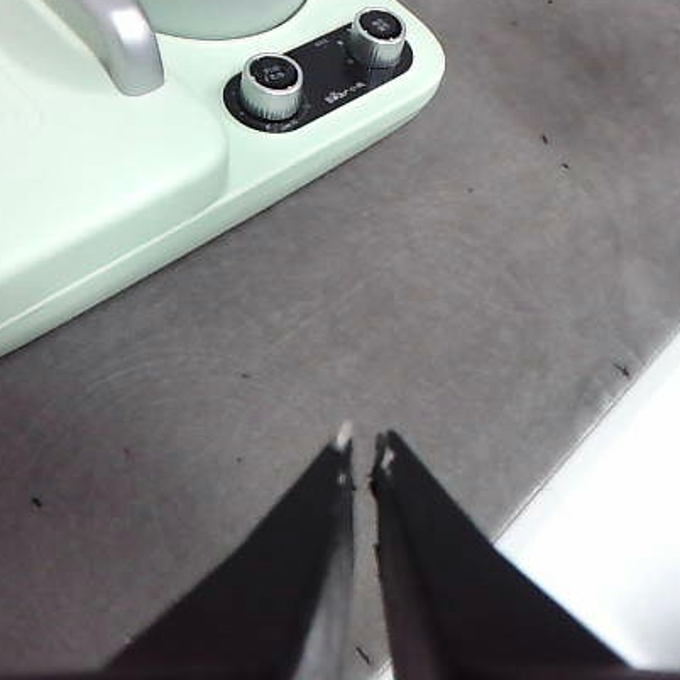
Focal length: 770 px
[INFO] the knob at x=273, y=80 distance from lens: 41.5 cm
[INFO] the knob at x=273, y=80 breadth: 3.2 cm
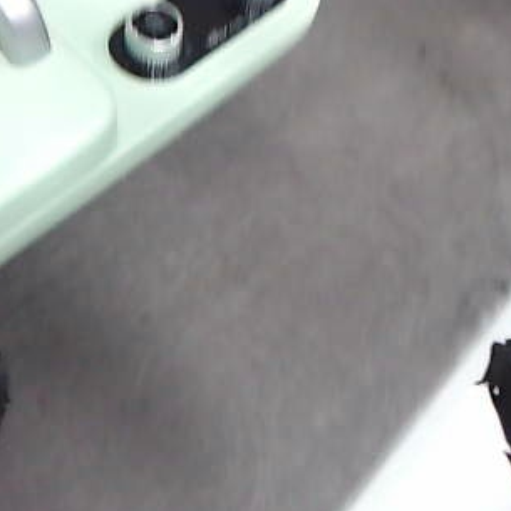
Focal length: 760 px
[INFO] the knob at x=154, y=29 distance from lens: 42.9 cm
